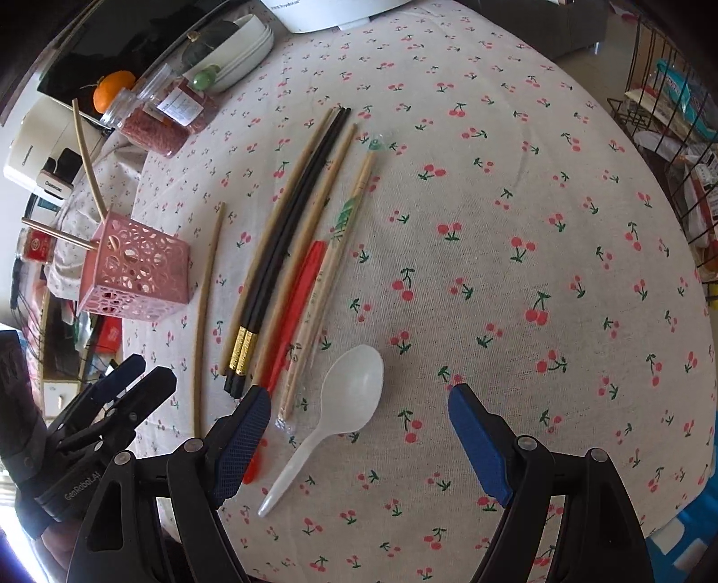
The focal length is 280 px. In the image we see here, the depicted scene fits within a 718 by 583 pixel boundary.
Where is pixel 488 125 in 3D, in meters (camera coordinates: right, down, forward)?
(0.090, -0.134, 0.145)

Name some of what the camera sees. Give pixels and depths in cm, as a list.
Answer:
- white plastic spoon (345, 403): 14.6 cm

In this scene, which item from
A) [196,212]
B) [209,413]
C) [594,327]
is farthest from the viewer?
[196,212]

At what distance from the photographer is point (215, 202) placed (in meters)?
0.230

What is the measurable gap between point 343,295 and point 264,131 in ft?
0.668

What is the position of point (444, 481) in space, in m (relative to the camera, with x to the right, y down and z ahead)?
(0.045, 0.090, 0.125)

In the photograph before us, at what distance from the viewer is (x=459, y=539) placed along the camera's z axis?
114mm

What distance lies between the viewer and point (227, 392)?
0.184 metres

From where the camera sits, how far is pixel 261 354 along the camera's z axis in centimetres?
17.5

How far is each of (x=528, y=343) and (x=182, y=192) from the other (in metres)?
0.367

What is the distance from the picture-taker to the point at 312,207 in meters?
0.179

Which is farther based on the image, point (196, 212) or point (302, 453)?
point (196, 212)

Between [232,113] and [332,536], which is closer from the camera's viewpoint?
[332,536]

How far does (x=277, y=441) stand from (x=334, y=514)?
0.206ft

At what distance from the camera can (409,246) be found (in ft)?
0.508

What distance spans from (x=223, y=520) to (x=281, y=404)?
146mm

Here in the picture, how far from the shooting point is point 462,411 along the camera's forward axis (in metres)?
0.097

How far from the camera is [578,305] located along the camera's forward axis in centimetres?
11.4
